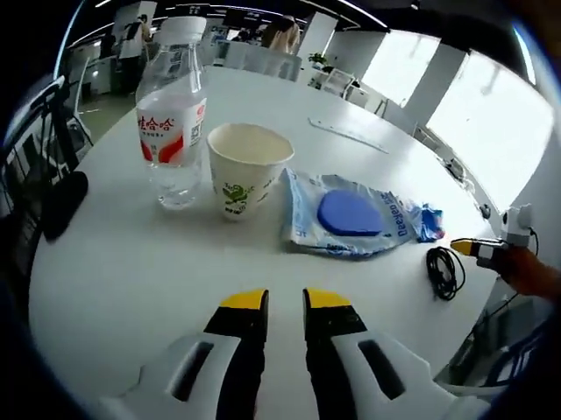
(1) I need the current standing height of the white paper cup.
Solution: 8.1 cm
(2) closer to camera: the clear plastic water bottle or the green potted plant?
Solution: the clear plastic water bottle
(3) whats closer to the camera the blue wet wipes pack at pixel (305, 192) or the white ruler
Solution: the blue wet wipes pack
